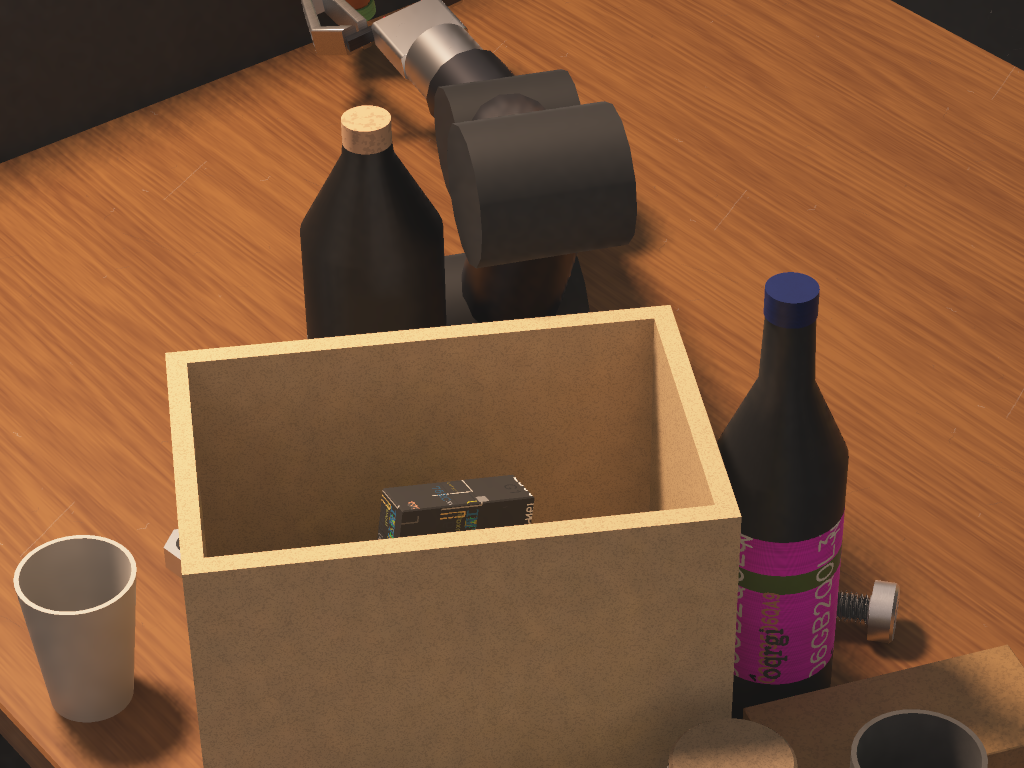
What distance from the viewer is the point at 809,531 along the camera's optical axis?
5.080ft

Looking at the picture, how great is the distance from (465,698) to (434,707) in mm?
18

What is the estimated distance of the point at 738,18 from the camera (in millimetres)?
2340

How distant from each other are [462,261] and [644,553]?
1.228 ft

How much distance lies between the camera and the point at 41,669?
1643 millimetres

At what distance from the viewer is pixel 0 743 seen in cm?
248.0

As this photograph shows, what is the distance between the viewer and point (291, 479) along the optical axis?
1.640m

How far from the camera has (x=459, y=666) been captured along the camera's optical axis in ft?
4.904

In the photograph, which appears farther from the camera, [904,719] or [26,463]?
[26,463]

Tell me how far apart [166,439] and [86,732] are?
0.289 meters

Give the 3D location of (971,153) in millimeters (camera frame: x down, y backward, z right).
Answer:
(-183, -2161, 366)

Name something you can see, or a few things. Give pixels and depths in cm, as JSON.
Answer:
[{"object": "bottle", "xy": [786, 507], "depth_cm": 153.4}]

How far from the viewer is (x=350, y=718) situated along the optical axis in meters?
1.506

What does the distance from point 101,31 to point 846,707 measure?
90.4cm

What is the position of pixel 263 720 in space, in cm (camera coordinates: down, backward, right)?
(18.5, -149.8, -13.7)

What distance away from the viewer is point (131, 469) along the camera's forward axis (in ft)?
6.074

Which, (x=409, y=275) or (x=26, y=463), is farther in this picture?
(x=26, y=463)

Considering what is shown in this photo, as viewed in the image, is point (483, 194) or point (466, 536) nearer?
point (466, 536)
